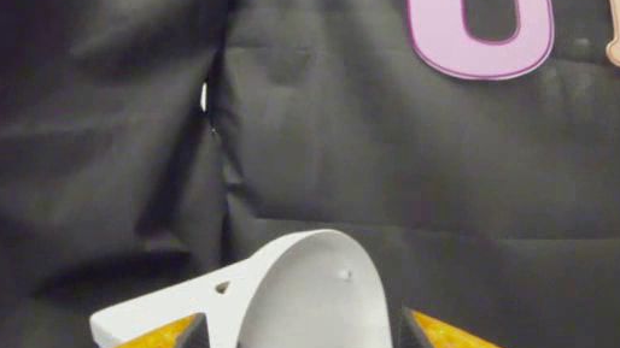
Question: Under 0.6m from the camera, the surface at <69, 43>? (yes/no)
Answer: yes

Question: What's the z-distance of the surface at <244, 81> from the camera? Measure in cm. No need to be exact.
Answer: The surface at <244, 81> sits about 70cm away.

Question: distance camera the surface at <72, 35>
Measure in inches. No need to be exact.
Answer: 16in.

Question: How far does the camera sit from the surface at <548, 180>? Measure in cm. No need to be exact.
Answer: It's roughly 59cm from the lens.

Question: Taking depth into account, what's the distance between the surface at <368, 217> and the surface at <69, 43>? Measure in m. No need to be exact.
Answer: ~0.57m

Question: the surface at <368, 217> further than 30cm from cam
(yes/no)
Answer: yes

